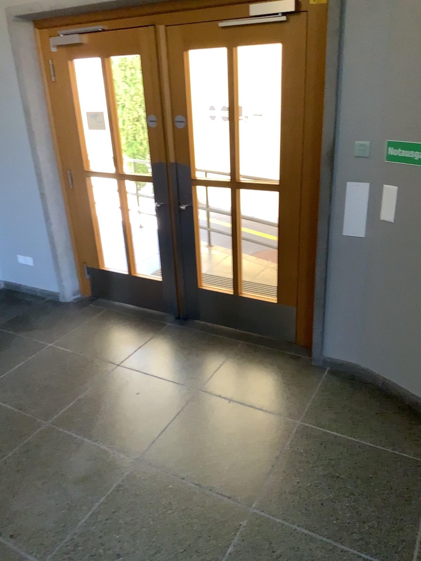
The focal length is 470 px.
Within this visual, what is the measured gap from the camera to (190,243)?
148 inches

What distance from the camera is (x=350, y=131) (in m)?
2.66

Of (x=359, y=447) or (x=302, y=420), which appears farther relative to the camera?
(x=302, y=420)

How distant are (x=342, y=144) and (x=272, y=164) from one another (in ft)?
1.97

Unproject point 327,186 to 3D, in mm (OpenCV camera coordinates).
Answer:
(752, -566, 3000)

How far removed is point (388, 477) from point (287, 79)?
2339mm

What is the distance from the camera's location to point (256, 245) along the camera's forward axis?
11.5ft

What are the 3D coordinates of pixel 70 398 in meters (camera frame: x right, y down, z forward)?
(-0.92, 0.82, 3.09)

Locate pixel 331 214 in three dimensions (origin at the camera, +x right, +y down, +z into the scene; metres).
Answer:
(0.77, -0.38, 2.96)

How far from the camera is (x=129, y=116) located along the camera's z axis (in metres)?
3.57

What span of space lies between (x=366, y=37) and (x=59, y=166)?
269cm

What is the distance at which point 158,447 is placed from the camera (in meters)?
2.65

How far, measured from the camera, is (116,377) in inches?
130

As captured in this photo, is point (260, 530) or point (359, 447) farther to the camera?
point (359, 447)

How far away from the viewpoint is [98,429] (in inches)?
110

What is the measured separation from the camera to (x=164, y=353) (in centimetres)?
356

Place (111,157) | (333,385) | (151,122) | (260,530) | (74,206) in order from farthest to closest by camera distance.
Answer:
(74,206), (111,157), (151,122), (333,385), (260,530)

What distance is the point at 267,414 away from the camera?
287 centimetres

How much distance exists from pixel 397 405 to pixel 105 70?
311 cm

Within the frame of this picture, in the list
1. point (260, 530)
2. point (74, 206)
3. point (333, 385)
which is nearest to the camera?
point (260, 530)

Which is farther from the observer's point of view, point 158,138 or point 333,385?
point 158,138

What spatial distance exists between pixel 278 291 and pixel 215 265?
4.40ft

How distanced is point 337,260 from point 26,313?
2852 mm
